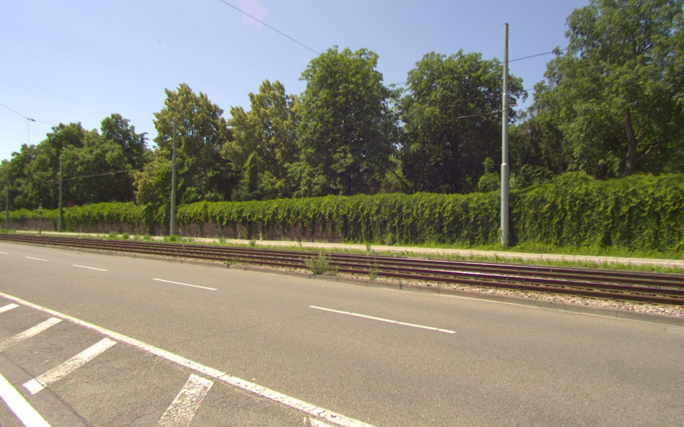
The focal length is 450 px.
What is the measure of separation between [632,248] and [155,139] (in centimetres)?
4345

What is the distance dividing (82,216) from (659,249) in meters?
59.7

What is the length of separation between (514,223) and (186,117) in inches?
1556

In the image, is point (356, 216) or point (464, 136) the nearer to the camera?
point (356, 216)

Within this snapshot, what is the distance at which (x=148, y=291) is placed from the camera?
393 inches

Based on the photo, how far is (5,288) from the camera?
1036 centimetres

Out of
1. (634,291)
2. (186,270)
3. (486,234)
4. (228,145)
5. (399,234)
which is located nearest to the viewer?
(634,291)

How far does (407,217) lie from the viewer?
2481 centimetres

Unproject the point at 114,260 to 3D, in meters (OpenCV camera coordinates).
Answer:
(-9.67, 1.93, 19.53)

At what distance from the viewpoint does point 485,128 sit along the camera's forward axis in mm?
31436

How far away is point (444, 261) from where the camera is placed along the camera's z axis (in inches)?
686

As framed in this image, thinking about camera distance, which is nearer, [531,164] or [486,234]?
[486,234]

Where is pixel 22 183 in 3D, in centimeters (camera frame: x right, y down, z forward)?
(-5633, -513, 8157)

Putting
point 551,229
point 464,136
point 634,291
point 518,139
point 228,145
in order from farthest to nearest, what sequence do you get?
1. point 228,145
2. point 518,139
3. point 464,136
4. point 551,229
5. point 634,291

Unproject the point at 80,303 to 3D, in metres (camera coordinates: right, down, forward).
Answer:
(-4.77, 1.60, 8.43)

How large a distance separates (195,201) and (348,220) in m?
20.7

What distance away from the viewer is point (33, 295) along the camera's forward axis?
9523 millimetres

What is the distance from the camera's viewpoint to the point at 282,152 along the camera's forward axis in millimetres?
43077

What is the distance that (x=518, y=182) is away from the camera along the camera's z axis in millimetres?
39963

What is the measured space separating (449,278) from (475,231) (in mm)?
9996

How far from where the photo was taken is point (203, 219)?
38910 millimetres

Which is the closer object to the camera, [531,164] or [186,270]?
[186,270]

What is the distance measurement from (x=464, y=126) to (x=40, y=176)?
2614 inches
